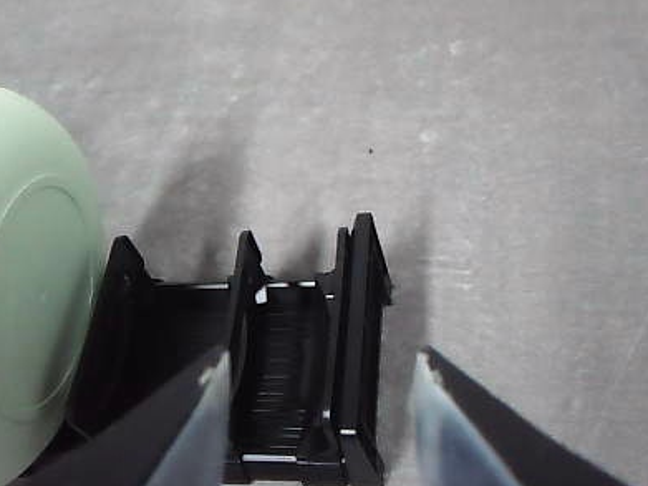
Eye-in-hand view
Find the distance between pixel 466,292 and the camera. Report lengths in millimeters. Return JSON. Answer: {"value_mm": 430}
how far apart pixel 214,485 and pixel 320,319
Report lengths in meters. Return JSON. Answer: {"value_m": 0.310}
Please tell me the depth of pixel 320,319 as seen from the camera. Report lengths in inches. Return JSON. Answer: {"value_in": 16.8}
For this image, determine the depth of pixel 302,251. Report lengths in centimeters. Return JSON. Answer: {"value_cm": 46.9}
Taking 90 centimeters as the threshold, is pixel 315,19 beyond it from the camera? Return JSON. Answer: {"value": false}
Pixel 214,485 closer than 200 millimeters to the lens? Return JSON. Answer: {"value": true}
